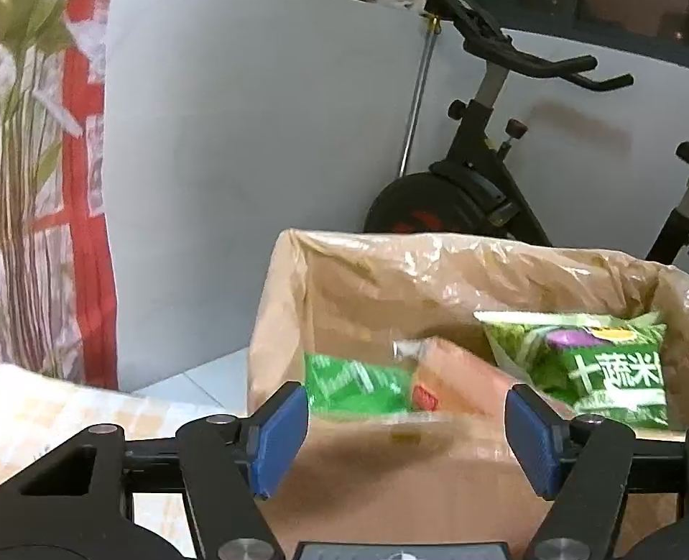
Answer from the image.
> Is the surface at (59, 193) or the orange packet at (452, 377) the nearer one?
the orange packet at (452, 377)
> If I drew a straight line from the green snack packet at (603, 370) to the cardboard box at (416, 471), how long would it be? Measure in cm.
15.7 centimeters
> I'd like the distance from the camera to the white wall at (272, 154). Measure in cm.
133.5 centimeters
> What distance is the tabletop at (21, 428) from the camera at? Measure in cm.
42.7 centimeters
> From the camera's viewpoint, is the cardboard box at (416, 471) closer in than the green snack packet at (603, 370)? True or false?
true
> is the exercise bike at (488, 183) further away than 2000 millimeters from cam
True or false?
false
